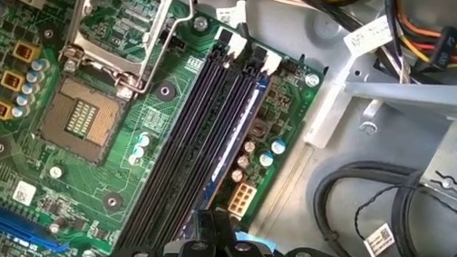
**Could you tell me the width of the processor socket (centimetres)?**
4.0 centimeters

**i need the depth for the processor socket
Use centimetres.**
21.2 centimeters

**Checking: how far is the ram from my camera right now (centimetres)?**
18.8 centimeters

